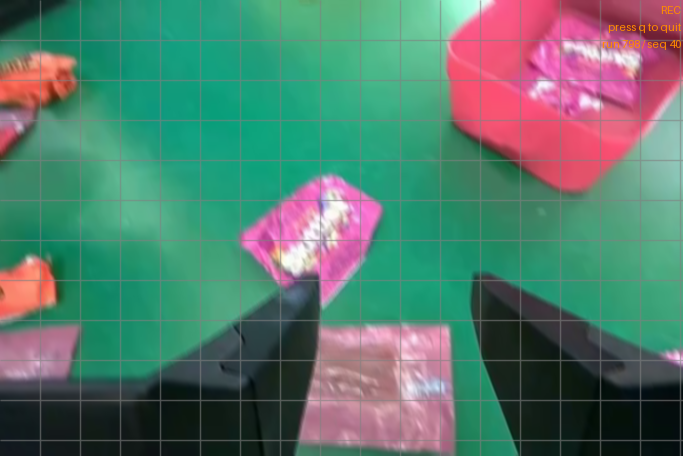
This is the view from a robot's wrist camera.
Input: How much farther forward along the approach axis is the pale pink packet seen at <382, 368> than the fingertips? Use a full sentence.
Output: In the pointing direction, the distance still to close between the jaws and the pale pink packet seen at <382, 368> is 90 millimetres.
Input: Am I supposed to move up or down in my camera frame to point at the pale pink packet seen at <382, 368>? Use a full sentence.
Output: To face the pale pink packet seen at <382, 368> head-on, the arm should shift in its camera frame down.
